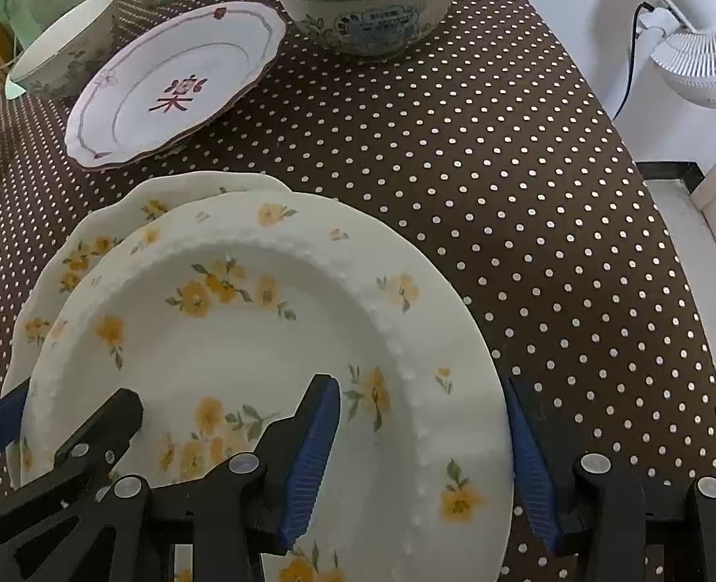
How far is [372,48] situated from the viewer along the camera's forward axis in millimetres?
204

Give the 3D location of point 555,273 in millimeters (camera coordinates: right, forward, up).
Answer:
(98, 186, 9)

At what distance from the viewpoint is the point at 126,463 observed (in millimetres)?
137

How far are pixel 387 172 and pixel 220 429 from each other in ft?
0.504

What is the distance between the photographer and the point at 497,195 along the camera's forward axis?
0.670ft

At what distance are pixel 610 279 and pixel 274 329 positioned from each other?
0.166 metres

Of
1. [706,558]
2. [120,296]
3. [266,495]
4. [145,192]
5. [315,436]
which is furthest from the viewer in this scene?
[145,192]

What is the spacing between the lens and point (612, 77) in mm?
609

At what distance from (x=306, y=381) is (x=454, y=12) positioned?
0.302 meters

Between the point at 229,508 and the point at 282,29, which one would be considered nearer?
the point at 229,508

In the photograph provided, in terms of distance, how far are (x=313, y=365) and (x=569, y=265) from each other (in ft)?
0.447

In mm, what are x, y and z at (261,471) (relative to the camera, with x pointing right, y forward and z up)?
(-21, 76, -37)

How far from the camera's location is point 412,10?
173 mm

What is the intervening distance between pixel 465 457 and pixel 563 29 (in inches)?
28.27

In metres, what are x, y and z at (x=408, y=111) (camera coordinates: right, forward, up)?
(0.028, 0.230, 0.110)

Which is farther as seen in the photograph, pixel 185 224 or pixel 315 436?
pixel 185 224

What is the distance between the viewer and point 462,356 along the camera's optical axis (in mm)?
113

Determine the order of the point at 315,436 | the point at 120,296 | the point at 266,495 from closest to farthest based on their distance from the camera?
the point at 266,495 → the point at 315,436 → the point at 120,296

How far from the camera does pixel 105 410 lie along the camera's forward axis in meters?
0.127

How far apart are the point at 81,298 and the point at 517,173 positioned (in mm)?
228

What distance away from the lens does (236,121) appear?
0.242 m

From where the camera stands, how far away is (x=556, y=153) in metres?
0.210
